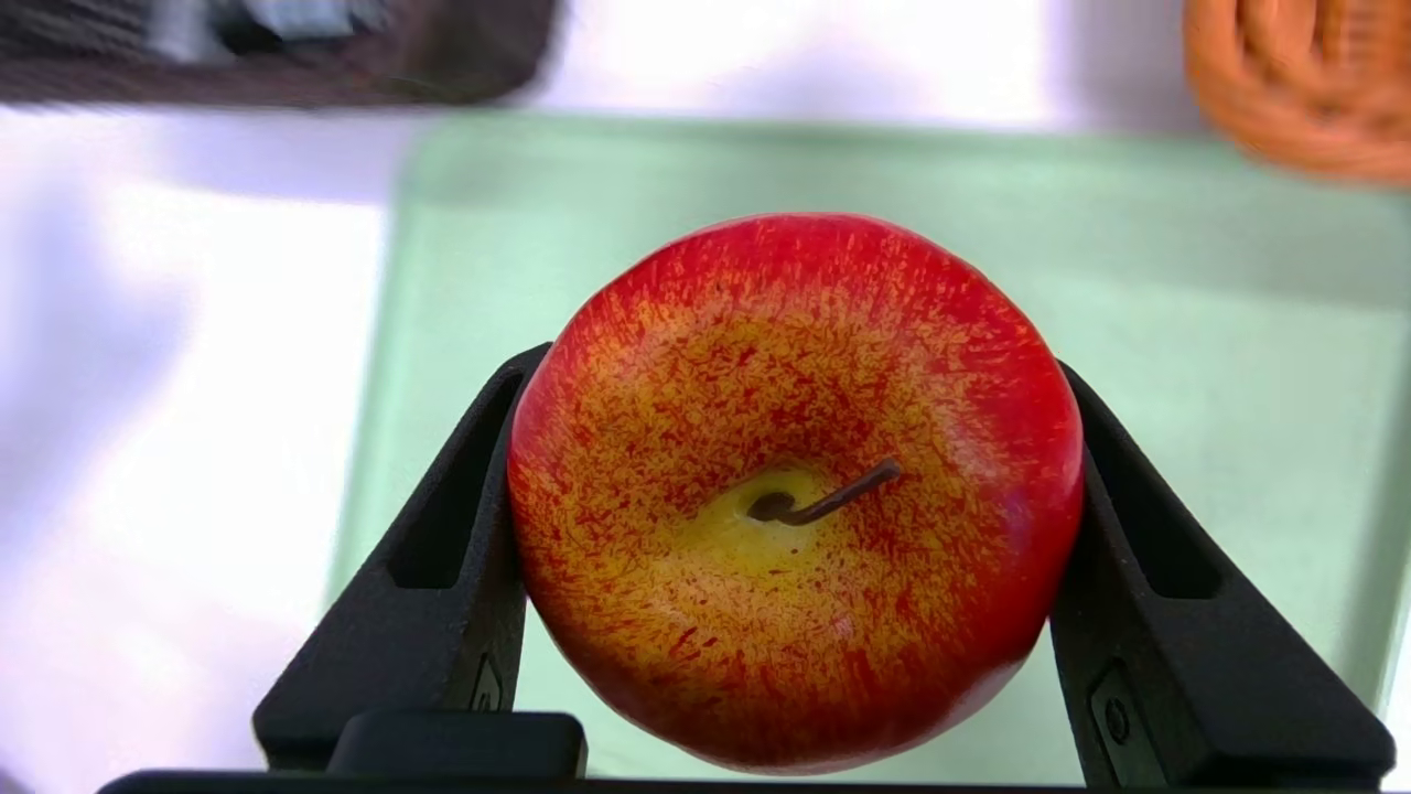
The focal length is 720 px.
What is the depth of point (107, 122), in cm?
45.4
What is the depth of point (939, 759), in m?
0.236
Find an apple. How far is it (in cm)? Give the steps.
Location: (796, 431)
Edge pixels: (563, 653), (1034, 331)
Size in the image = √((1034 − 563)² + (653 − 331)²) = 571 px
True size ≈ 6.7 cm
Depth = focal length × true size / size in the image = 720 × 6.7 / 571 = 8.4 cm
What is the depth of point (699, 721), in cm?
8.0
